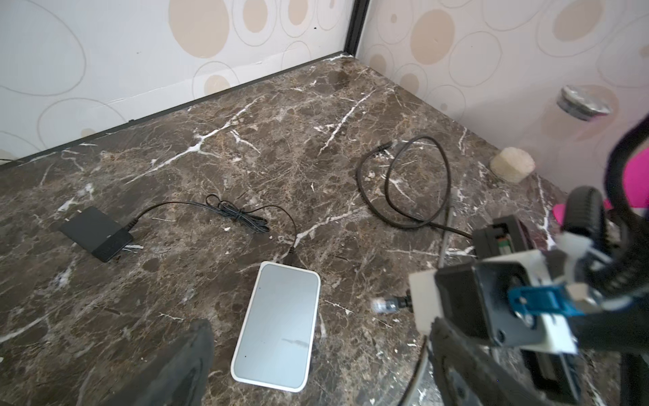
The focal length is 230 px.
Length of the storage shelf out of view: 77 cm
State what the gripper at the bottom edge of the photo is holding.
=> Nothing
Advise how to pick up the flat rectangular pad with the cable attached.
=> Grip it gently by its edges and avoid pulling on the attached cable.
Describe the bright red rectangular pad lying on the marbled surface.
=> The rectangular pad is not red; it is light grey with a white border.
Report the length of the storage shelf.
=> 77 cm
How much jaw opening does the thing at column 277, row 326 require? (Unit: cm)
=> Around 7.1 cm.
